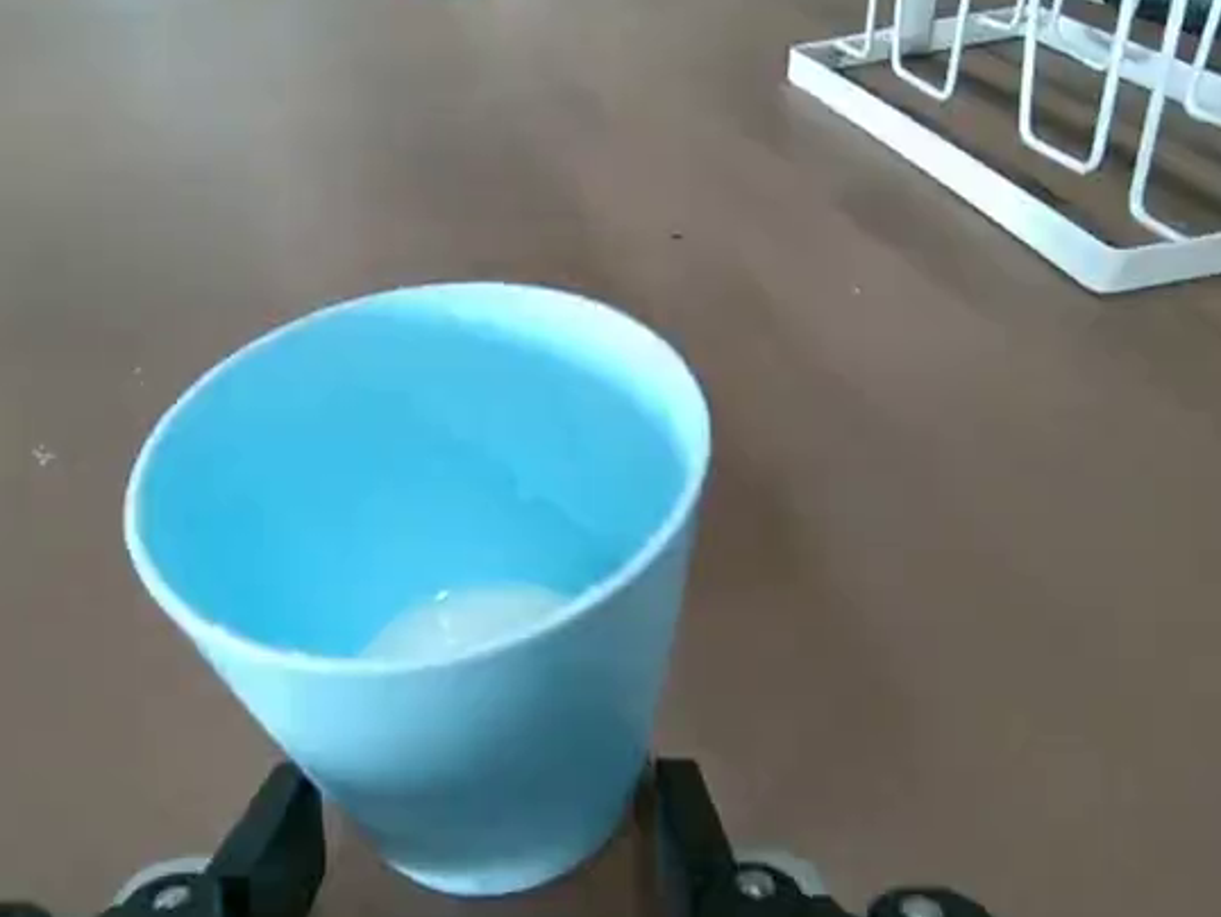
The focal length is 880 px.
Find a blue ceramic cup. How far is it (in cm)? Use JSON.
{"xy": [425, 589], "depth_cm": 17.2}
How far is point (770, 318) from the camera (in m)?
0.281
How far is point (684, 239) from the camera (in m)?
0.325
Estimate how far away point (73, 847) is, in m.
0.167
